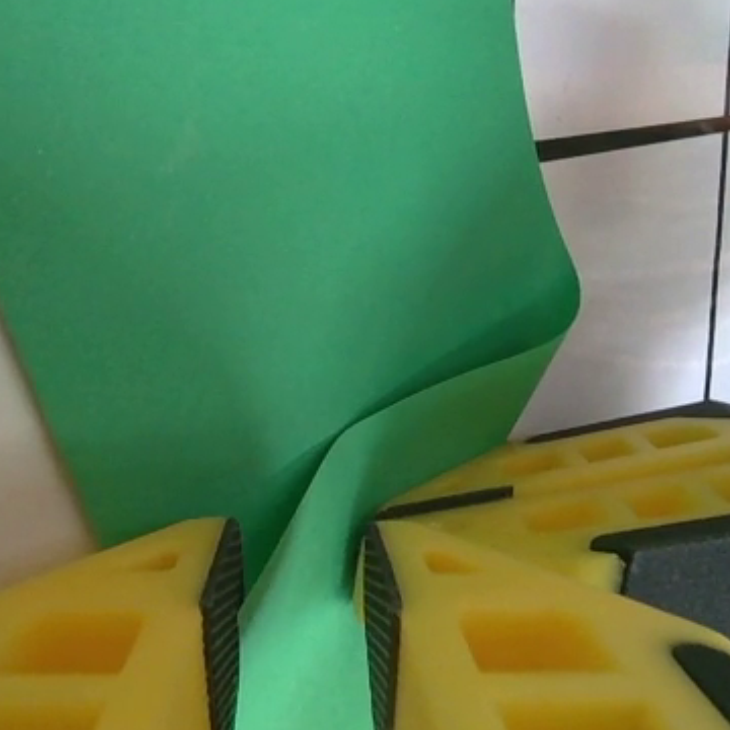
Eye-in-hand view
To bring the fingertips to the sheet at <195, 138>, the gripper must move 0.01 metres left, 0.04 metres up and 0.02 metres forward.
